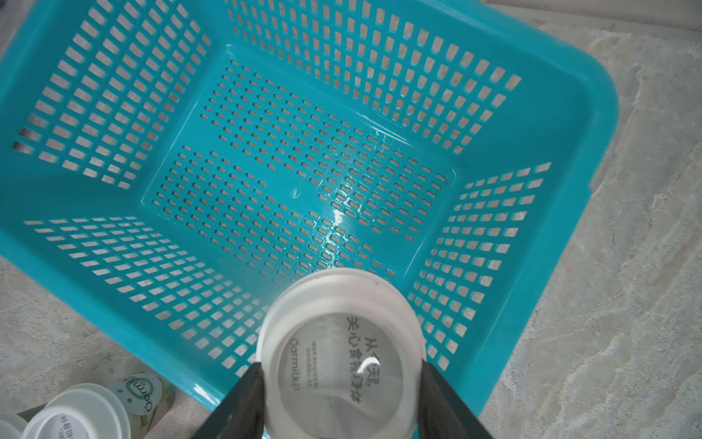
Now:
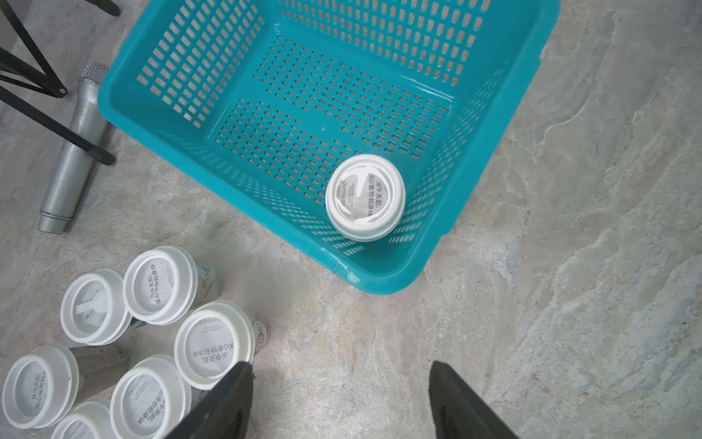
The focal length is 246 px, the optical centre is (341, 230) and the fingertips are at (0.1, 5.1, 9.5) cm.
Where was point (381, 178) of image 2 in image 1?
[376, 323]
